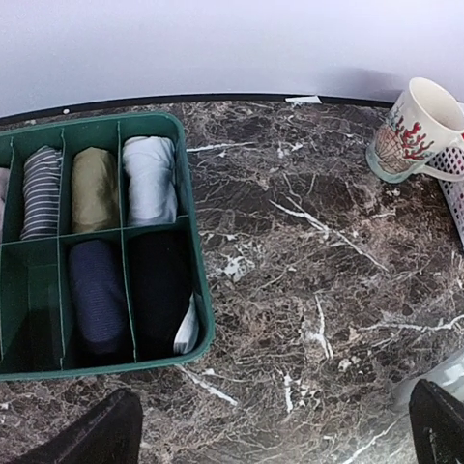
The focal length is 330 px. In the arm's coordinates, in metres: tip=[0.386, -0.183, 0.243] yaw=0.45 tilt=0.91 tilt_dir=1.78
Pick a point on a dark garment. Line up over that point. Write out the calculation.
Dark garment: pixel (159, 268)
Going straight down, the gripper lands at: (208, 391)
Gap right in the picture ≈ -0.051 m
Gap up in the picture ≈ 0.101 m
Picture right, in the arm's axes = (cos(yaw), sin(yaw)) = (cos(0.45), sin(0.45)) = (0.900, 0.435)
Picture up, in the arm's axes = (-sin(yaw), cos(yaw)) = (-0.435, 0.900)
Move = gap right * picture right + gap up * picture up = -0.051 * (0.900, 0.435) + 0.101 * (-0.435, 0.900) = (-0.090, 0.069) m
New position = tip + move = (0.386, -0.183) + (-0.090, 0.069) = (0.296, -0.114) m
Distance to move = sqrt((-0.090)^2 + 0.069^2) = 0.113 m
Lined up before moving (within 0.02 m)? 0.113 >= 0.02, so no
